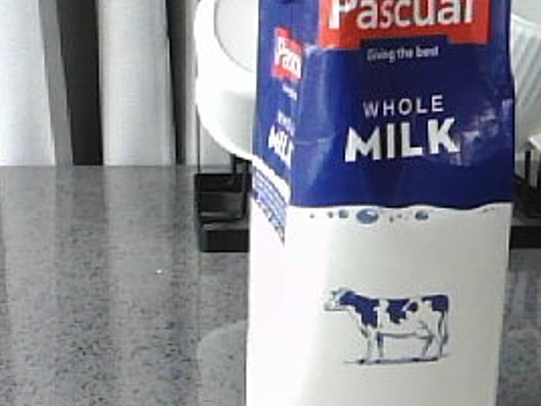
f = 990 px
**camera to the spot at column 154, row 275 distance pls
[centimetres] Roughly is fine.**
54 cm

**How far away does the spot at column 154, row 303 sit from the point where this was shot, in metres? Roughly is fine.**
0.50 m

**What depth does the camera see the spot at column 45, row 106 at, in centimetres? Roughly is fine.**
77 cm

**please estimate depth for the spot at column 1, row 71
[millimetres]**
761 mm

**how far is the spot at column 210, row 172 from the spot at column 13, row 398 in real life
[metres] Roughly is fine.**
0.32 m

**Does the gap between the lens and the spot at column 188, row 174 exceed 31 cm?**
yes

